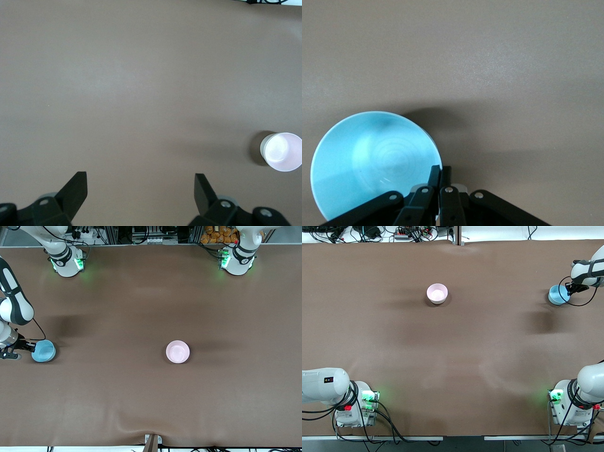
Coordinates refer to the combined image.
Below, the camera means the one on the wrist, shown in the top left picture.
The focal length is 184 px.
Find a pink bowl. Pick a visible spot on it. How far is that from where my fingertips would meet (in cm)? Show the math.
Where the fingertips would meet: pixel (141, 184), depth ≈ 16.4 cm
Pink bowl: pixel (281, 151), depth ≈ 57.8 cm
Forward = object depth − fingertip depth = 57.8 − 16.4 = 41.4 cm
Right of the fingertips ≈ 42.3 cm
Down from the fingertips ≈ 5.4 cm
Total distance = √(forward² + right² + down²) = √(41.4² + 42.3² + 5.4²) = 59.4 cm
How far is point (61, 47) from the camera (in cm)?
62.0
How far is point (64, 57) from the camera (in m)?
0.622
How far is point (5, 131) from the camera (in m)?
0.656
